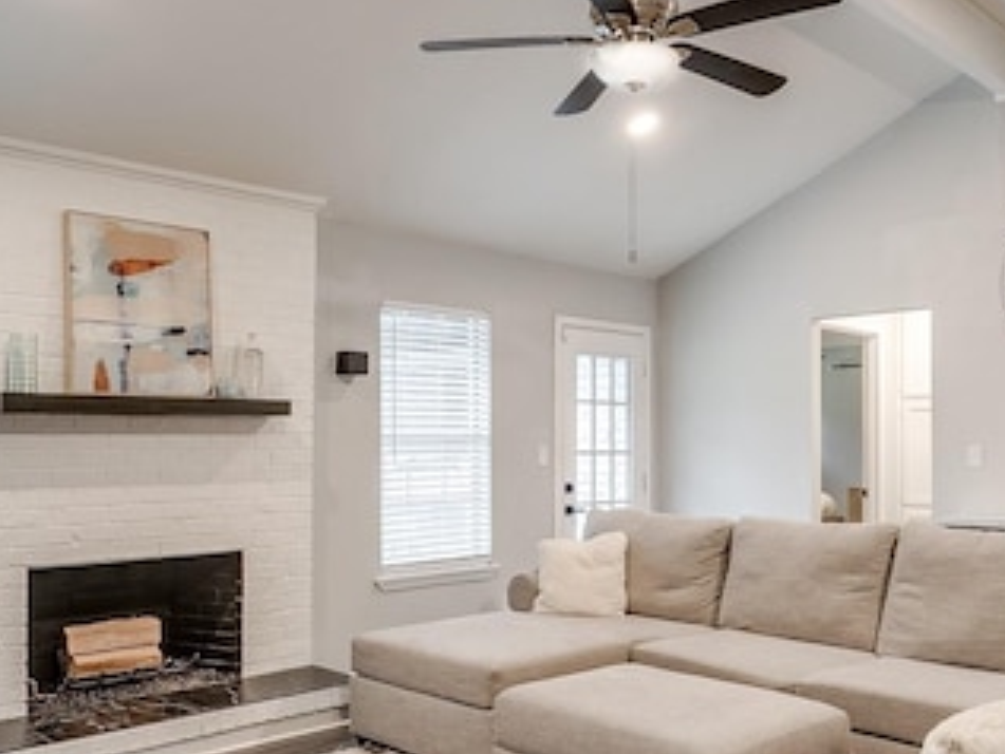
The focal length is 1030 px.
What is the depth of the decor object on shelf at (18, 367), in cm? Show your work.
Endpoints: (21, 332), (19, 393)
Physical size ~ 24.3 cm
Size in pixels = sqrt((21 - 19)**2 + (393 - 332)**2) = 61 px
Distance from the camera = focal length * physical size / size in pixels = 1030 * 24.3 / 61 = 410.3 cm
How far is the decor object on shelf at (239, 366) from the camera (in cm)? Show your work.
Endpoints: (247, 334), (247, 398)
Physical size ~ 30.3 cm
Size in pixels = 398 - 334 = 64 px
Distance from the camera = focal length * physical size / size in pixels = 1030 * 30.3 / 64 = 487.6 cm
